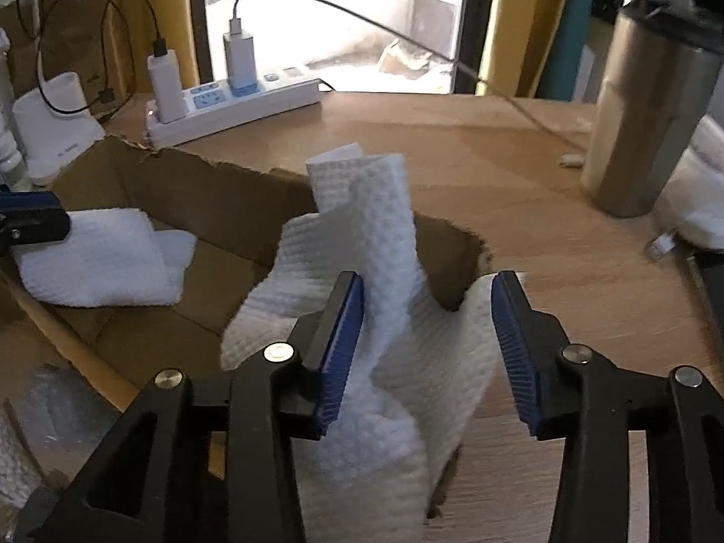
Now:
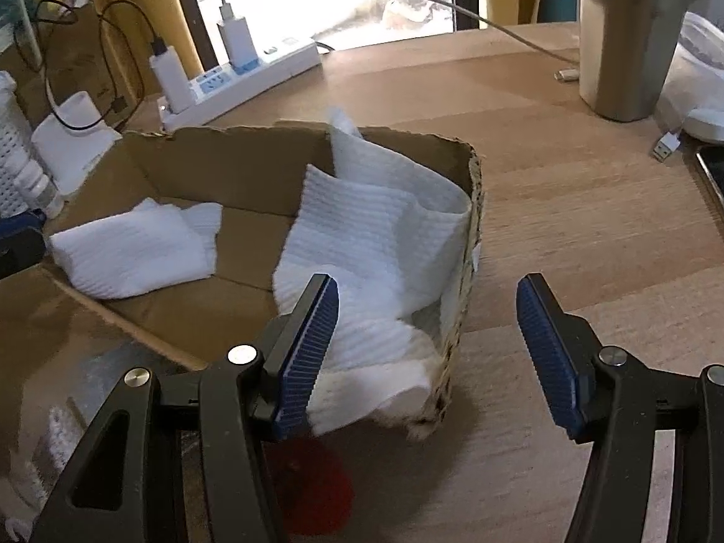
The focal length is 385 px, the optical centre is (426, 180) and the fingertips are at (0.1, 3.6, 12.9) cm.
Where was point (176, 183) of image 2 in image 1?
[152, 201]
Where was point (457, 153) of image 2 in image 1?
[465, 243]
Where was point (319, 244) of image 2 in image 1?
[289, 298]
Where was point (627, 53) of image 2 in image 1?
[639, 150]
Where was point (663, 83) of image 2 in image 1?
[665, 182]
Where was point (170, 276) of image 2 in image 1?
[130, 294]
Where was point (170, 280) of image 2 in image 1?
[129, 298]
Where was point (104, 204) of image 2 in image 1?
[74, 200]
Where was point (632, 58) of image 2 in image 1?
[643, 156]
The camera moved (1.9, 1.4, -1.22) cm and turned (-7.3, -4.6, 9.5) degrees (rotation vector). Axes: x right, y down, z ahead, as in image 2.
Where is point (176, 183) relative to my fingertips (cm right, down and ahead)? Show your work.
Match in image 1: (152, 201)
Lens distortion: too large to triangulate
Estimated depth ≈ 24.4 cm
Right of the camera ≈ -18.7 cm
Down from the camera ≈ 0.2 cm
From the fingertips = (right, down, depth) − fingertips = (-18.7, 0.2, 24.4) − (0.1, 3.6, 12.9) = (-18.8, -3.4, 11.5) cm
Would the fingertips close on that exact spot? no
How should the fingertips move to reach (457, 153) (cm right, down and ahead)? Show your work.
Match in image 1: (465, 243)
Lens distortion: small
With the camera's turn undone = (465, 243) rotated by (7.3, 4.6, -9.5) degrees = (502, 184)
Shift in x = 502 − 457 = 45 px
Pixels from centre = 502 − 426 = 76 px
Depth = (focal length × move right − pixels from centre × move ahead) ÷ shift = (385 × 1.9 − 76 × (-1.22)) ÷ 45 = (731.5 − (-92.72)) ÷ 45 = 824.22 ÷ 45 = 18.3 cm
Right of the camera = (x − centre x) × depth ÷ focal length = (457 − 426) × 18.3 ÷ 385 = 1.5 cm
Down from the camera = (y − centre y) × depth ÷ focal length = (153 − 180) × 18.3 ÷ 385 = -1.3 cm
From the fingertips = (right, down, depth) − fingertips = (1.5, -1.3, 18.3) − (0.1, 3.6, 12.9) = (1.4, -4.9, 5.4) cm
Would the fingertips close on that exact spot? no
